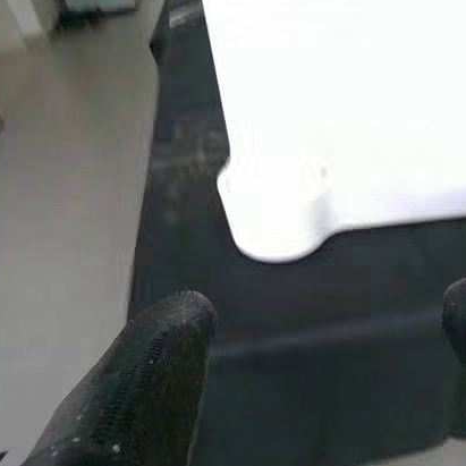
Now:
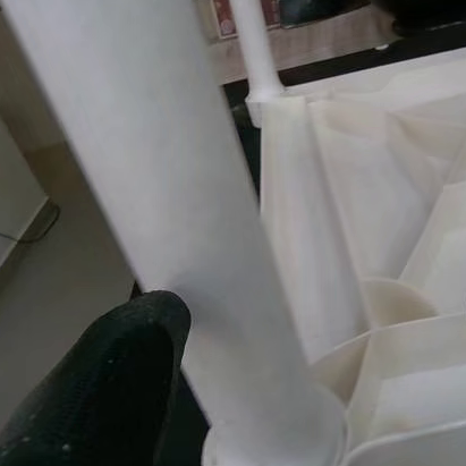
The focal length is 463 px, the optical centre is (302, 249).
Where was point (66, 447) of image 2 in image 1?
on the gripper
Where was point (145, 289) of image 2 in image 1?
on the gripper
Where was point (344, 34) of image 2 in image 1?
out of view
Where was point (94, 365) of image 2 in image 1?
on the gripper
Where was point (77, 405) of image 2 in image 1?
on the gripper
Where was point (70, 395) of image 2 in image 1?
on the gripper
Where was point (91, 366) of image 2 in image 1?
on the gripper
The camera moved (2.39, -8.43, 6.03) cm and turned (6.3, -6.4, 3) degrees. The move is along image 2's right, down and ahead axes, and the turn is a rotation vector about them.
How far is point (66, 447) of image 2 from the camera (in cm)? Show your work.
Match in image 1: it moves with the camera, so can't triangulate
Depth by eye ≈ 5.7 cm
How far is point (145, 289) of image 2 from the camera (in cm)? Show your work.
Match in image 1: it moves with the camera, so can't triangulate
Depth by eye ≈ 10.6 cm
